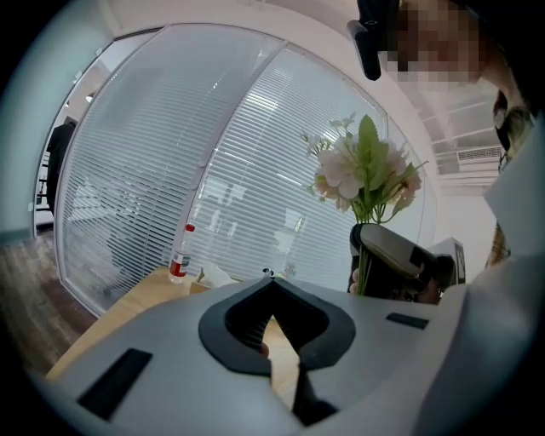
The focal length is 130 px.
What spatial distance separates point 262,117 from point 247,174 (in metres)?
0.294

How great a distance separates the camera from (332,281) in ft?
2.190

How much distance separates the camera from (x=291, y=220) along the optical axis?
1.921ft

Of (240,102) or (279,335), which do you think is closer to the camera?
(279,335)

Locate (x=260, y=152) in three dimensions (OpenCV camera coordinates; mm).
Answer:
(-55, -282, 532)

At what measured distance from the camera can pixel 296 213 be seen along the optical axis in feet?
1.933

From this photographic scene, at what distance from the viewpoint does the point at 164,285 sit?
1.125ft

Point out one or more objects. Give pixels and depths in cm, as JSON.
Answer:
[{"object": "flowers", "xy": [362, 171], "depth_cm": 11.1}]

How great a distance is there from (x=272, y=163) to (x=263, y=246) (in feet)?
1.232

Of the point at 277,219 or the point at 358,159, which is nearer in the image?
the point at 358,159

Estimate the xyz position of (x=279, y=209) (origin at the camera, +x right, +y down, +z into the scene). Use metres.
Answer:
(0.032, -0.030, 0.569)

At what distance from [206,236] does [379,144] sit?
0.577 m

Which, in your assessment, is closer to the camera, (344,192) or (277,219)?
(344,192)

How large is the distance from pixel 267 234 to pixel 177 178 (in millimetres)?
450

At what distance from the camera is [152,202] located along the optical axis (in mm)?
420

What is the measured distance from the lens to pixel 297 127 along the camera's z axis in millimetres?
567

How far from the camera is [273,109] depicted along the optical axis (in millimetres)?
530

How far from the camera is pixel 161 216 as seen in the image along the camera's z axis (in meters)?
0.434
